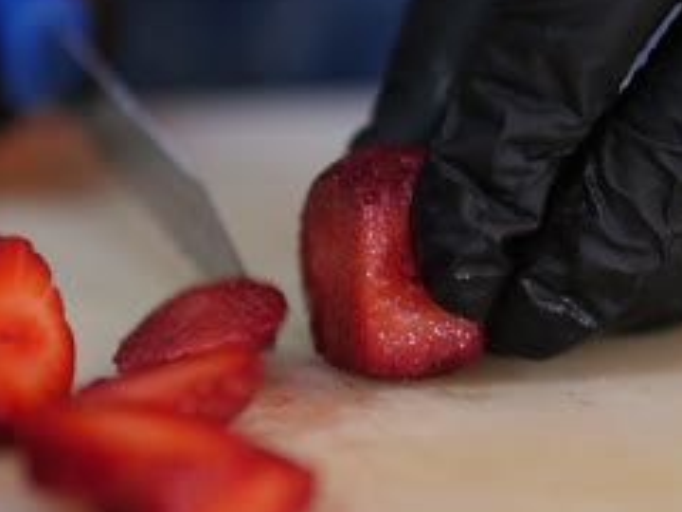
- straight-line distance the strawberry slice seen at (376,274) to the blue knife handle seen at (29,27): 0.142 m
- the strawberry slice seen at (376,274) max extent: 0.033 m
